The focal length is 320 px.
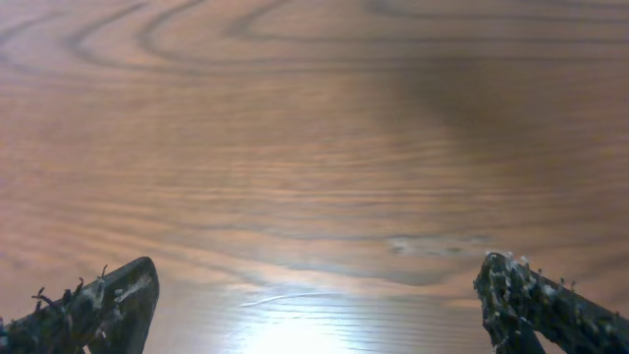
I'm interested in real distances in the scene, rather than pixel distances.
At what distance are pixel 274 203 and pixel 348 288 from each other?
9.6 centimetres

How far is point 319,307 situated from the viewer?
266 mm

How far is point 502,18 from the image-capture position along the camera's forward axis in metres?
0.262

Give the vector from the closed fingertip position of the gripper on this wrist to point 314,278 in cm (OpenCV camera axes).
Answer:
(0.2, 5.3, 17.5)

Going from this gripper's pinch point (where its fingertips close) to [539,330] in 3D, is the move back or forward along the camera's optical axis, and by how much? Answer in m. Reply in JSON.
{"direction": "back", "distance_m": 0.024}

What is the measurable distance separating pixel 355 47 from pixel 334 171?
4.46 inches

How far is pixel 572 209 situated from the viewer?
0.237m

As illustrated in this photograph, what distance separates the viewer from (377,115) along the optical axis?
0.274 metres

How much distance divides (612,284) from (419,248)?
5.26 inches

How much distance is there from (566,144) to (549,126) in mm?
18

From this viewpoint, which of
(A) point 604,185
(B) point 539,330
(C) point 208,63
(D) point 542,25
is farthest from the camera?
(C) point 208,63

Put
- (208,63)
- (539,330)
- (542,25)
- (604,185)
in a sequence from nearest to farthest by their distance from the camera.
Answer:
(539,330) < (604,185) < (542,25) < (208,63)

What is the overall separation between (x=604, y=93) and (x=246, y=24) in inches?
12.14

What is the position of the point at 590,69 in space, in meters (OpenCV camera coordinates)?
(0.216, -0.082, 0.245)

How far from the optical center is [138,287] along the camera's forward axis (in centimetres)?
8.3

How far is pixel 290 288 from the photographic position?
0.273 metres

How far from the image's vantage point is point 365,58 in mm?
283

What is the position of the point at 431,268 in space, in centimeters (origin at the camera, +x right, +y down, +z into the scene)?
(9.5, 7.4, 25.2)

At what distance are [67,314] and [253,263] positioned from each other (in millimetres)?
223

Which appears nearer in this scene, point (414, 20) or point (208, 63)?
point (414, 20)

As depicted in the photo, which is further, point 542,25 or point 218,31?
point 218,31

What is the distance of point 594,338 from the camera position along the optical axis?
5.7 centimetres

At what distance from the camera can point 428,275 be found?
0.252 metres

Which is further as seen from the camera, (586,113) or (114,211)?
(114,211)

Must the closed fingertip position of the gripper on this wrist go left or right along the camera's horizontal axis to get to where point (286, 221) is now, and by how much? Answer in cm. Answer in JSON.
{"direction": "left", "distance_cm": 2.2}

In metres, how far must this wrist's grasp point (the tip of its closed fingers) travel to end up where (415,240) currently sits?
0.183

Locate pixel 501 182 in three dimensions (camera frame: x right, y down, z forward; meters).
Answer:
(0.149, 0.006, 0.249)
